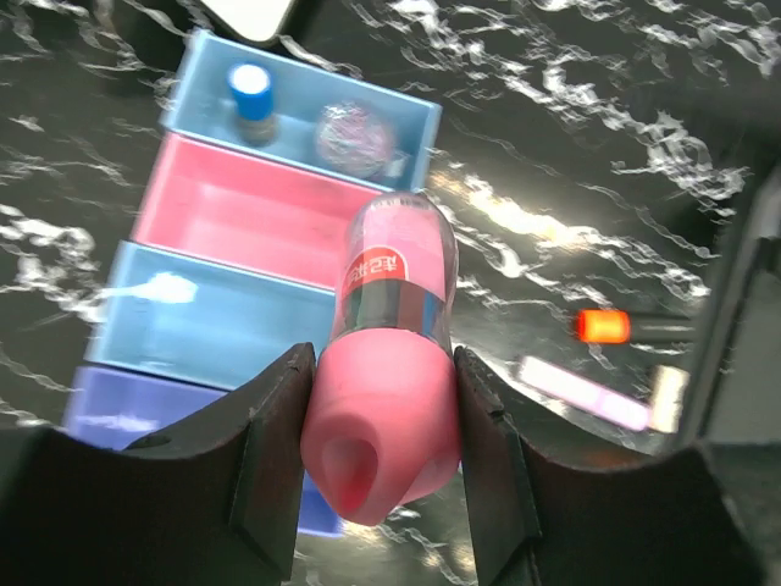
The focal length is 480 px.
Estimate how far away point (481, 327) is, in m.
0.397
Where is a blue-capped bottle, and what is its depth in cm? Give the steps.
Location: (250, 84)
Edge pixels: (235, 106), (273, 102)
Apparent size = √((273 - 235)² + (106 - 102)²) = 38 px
True size ≈ 2.6 cm
Distance from the camera = focal length × true size / apparent size = 480 × 2.6 / 38 = 32.8 cm
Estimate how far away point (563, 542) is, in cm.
6.2
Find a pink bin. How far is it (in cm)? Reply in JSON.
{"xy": [223, 206], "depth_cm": 37.1}
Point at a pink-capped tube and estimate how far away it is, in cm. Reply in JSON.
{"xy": [381, 444], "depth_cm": 11.1}
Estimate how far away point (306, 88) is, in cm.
34.8
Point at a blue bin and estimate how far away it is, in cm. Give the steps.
Location: (305, 88)
Edge pixels: (180, 78), (429, 157)
Apparent size = √((429 - 180)² + (157 - 78)²) = 261 px
True size ≈ 17.1 cm
Distance from the camera = focal length × true size / apparent size = 480 × 17.1 / 261 = 31.4 cm
